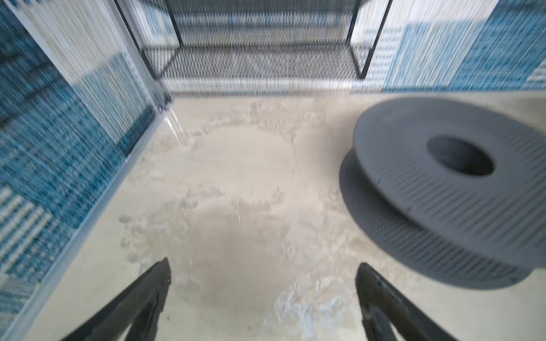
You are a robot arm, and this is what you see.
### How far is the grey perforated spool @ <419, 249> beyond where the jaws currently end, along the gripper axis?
7.7 centimetres

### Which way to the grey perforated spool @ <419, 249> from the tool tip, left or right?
Right

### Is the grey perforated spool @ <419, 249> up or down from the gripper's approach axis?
Down

